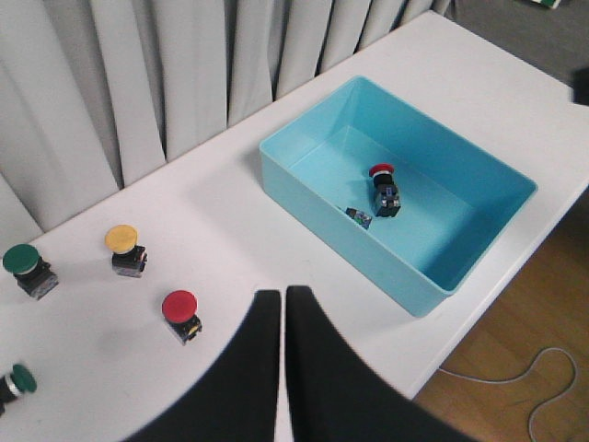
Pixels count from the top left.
point [202, 419] distance from point [381, 371] (m): 0.542
distance camera to point [217, 310] (m): 0.589
point [381, 371] observed depth (m): 0.561
lens-to-point [29, 224] distance (m): 0.604
